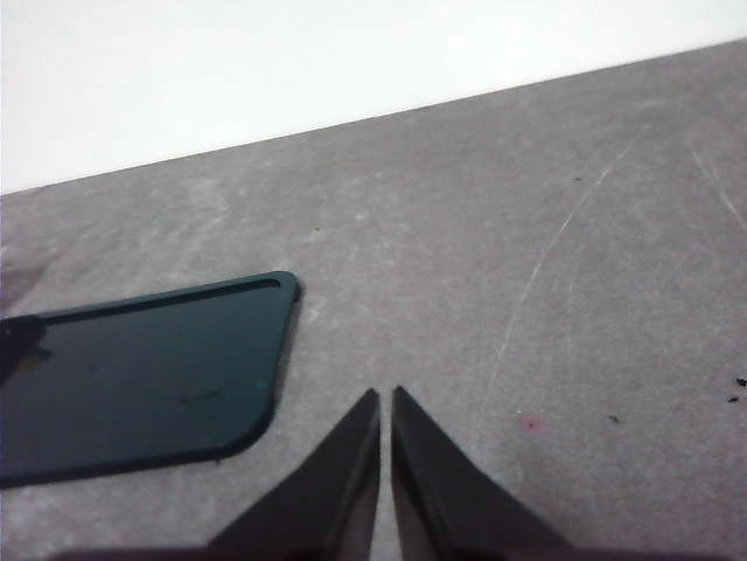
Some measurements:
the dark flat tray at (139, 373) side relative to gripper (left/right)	left
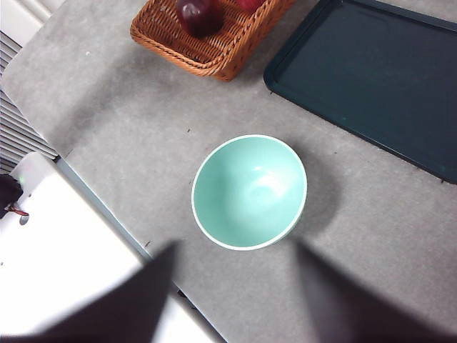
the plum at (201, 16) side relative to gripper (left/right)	left
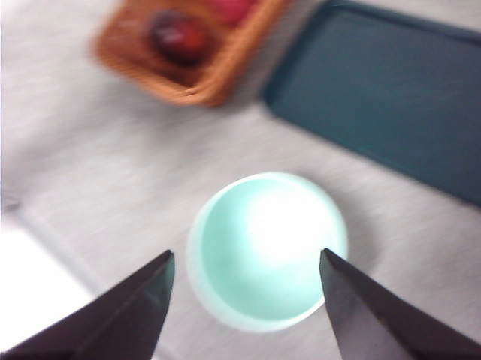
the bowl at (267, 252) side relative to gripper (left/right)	right
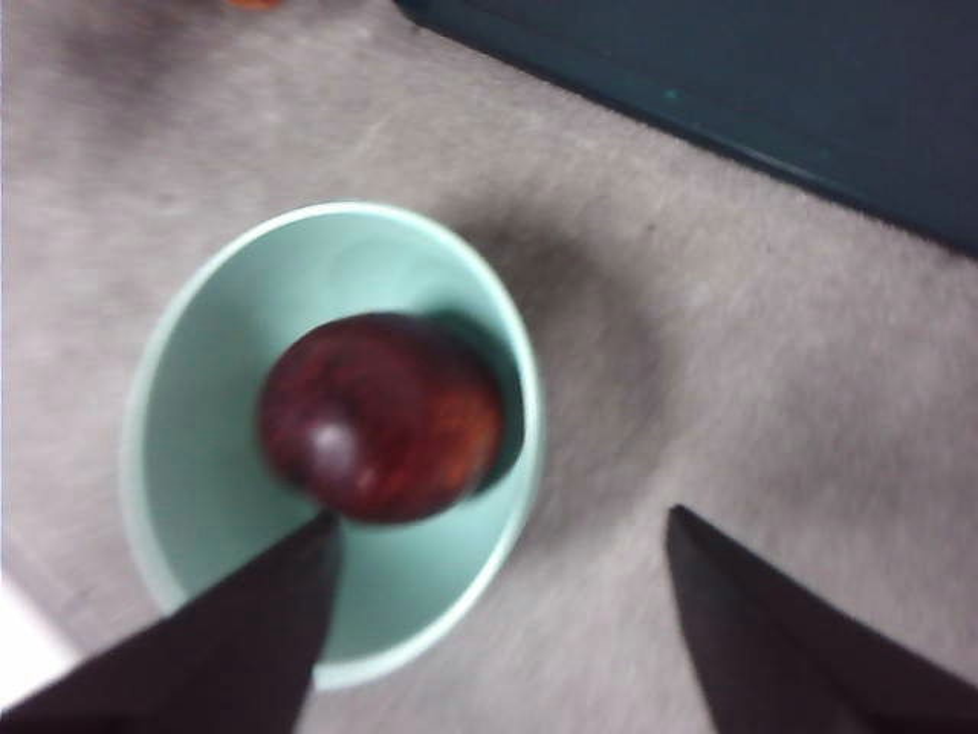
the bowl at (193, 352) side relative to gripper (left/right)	left
